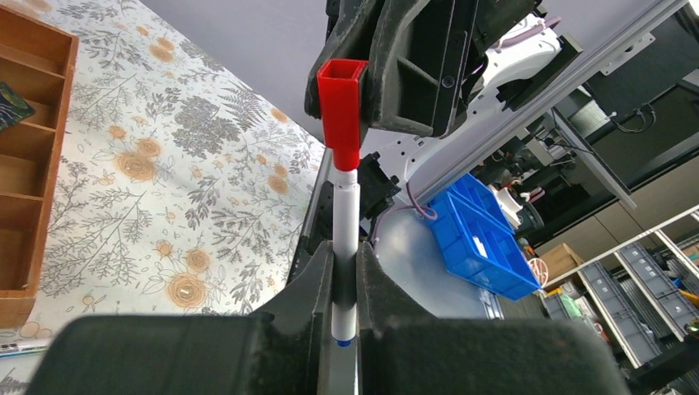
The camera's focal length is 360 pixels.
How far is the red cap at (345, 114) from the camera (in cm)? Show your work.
Physical size ~ 1.1 cm
Edges: (320, 112), (359, 116)
Size in pixels = sqrt((359 - 320)**2 + (116 - 112)**2) = 39 px
Distance = focal length * physical size / size in pixels = 360 * 1.1 / 39 = 10.2 cm
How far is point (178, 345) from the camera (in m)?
0.032
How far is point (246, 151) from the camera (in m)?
0.597
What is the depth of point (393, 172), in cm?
52.9
